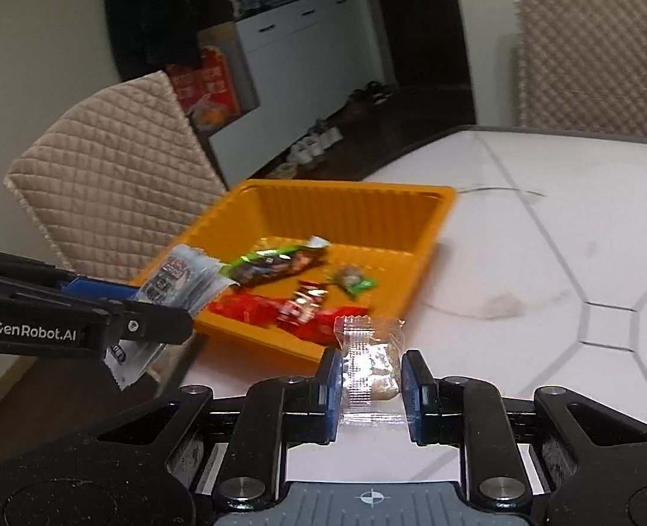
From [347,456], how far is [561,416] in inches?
9.67

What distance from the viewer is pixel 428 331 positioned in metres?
0.36

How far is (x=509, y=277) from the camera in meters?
0.38

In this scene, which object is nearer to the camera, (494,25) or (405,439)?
(405,439)

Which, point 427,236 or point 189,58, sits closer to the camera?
point 427,236

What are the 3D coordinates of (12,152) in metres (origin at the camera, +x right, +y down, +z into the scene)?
(-1.403, -0.472, 1.574)

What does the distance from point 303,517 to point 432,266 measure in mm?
387

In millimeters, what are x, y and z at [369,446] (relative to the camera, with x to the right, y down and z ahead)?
(30, 130, 293)

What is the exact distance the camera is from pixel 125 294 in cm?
23.8

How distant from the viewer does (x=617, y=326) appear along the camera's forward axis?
0.30 m

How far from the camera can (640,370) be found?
0.854 ft

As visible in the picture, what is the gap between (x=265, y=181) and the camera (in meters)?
0.52

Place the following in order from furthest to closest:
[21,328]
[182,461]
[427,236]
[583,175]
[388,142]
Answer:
[388,142], [583,175], [427,236], [21,328], [182,461]

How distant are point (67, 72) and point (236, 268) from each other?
1912 mm

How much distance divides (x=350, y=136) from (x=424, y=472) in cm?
260.0

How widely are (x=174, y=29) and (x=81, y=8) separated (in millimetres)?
511

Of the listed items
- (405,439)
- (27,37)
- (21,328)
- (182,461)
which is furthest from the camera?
(27,37)

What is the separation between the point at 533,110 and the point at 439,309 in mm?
967

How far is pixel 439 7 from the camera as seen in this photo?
260.4 cm

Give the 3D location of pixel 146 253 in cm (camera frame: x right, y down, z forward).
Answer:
(-39.5, -1.9, 92.9)

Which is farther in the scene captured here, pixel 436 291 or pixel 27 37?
pixel 27 37

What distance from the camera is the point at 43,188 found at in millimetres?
743

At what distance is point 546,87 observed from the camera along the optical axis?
1.02 metres
